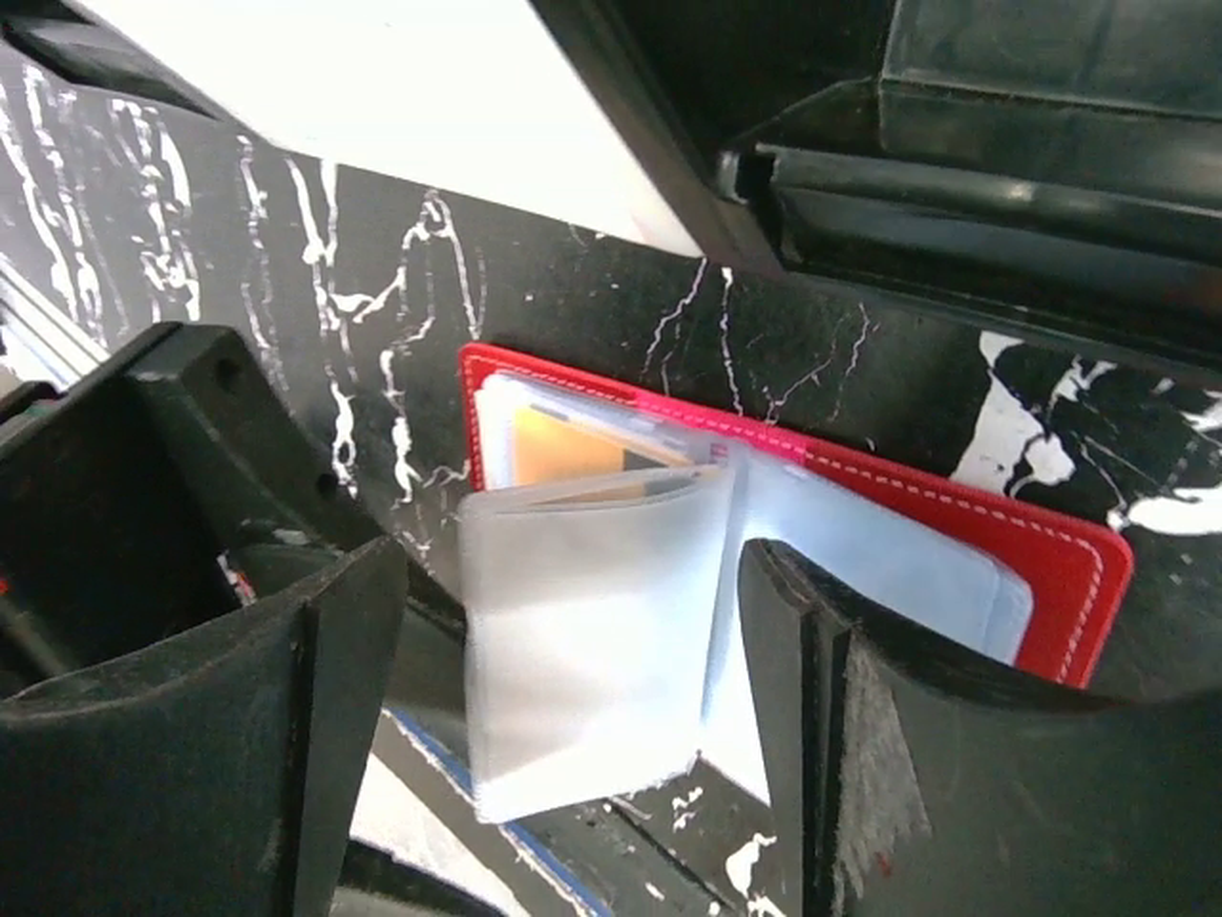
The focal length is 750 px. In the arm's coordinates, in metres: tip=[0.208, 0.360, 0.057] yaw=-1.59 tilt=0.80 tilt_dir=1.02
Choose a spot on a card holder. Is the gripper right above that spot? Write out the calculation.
Card holder: at (1043, 566)
Going straight down, the gripper lands at: (613, 523)
Error right in the picture ≈ 0.075 m
Error up in the picture ≈ 0.009 m (measured parallel to the ground, though from here the point appears below the landing spot)
Picture right, in the arm's axes = (cos(yaw), sin(yaw)) = (cos(-1.59), sin(-1.59)) = (-0.019, -1.000)
Picture up, in the arm's axes = (-sin(yaw), cos(yaw)) = (1.000, -0.019)
Move = error right × picture right + error up × picture up = 0.075 × (-0.019, -1.000) + 0.009 × (1.000, -0.019) = (0.008, -0.075) m
Target = tip + move = (0.208, 0.360) + (0.008, -0.075) = (0.216, 0.285) m
Distance to move = √(0.008² + (-0.075)²) = 0.075 m
Lined up (within 0.02 m)? 0.075 ≥ 0.02, so no
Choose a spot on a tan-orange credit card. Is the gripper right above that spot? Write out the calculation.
Tan-orange credit card: at (568, 455)
Going straight down, the gripper lands at: (613, 523)
Error right in the picture ≈ -0.028 m
Error up in the picture ≈ -0.001 m
Picture right, in the arm's axes = (cos(yaw), sin(yaw)) = (cos(-1.59), sin(-1.59)) = (-0.019, -1.000)
Picture up, in the arm's axes = (-sin(yaw), cos(yaw)) = (1.000, -0.019)
Move = error right × picture right + error up × picture up = -0.028 × (-0.019, -1.000) + (-0.001) × (1.000, -0.019) = (0.000, 0.028) m
Target = tip + move = (0.208, 0.360) + (0.000, 0.028) = (0.208, 0.388) m
Distance to move = √(0.000² + 0.028²) = 0.028 m
Lined up (within 0.02 m)? 0.028 ≥ 0.02, so no
